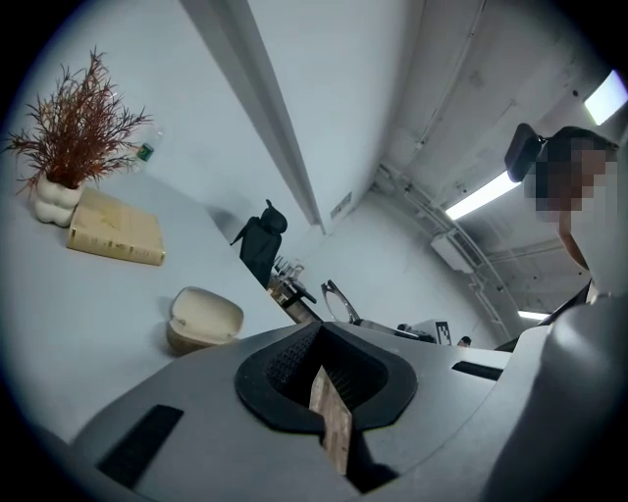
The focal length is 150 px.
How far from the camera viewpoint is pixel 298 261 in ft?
9.801

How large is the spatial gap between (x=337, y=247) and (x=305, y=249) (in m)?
0.647

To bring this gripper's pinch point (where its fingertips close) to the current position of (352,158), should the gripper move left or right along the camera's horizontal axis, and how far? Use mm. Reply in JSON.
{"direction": "right", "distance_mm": 387}

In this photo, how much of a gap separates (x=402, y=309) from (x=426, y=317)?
60.1 centimetres

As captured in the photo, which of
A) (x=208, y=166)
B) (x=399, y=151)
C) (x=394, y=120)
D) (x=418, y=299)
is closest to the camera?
(x=208, y=166)

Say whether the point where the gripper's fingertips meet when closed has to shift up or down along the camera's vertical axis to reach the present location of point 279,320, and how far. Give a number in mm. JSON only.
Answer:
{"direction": "down", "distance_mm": 217}

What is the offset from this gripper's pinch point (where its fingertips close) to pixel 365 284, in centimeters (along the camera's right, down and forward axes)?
(92.4, 64.6, 274.6)

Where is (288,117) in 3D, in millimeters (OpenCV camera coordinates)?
(-166, -741, 657)

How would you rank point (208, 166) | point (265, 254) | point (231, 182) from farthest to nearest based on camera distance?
point (265, 254)
point (231, 182)
point (208, 166)

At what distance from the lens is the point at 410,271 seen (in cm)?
278.8

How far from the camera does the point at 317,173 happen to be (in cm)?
127.7

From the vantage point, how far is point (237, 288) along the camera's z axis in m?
0.481

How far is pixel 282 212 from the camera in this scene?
1.601m

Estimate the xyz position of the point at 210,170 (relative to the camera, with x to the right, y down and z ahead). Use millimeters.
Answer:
(-625, -462, 687)

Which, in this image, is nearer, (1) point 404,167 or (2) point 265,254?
(2) point 265,254

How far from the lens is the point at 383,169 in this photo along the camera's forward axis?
244.7cm

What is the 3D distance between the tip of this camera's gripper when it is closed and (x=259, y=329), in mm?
388

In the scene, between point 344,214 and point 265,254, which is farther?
point 344,214

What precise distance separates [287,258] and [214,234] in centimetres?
203.7

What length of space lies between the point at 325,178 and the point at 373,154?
1.061 metres

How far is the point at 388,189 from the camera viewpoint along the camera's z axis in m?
2.830

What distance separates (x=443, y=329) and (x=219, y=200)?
1234 millimetres

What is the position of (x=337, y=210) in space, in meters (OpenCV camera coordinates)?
(0.312, -0.677, 2.475)

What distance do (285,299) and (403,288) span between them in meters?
2.326

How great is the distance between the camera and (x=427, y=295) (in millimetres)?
2656

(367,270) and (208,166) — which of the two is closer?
(208,166)

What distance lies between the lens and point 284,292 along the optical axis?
8.792 ft
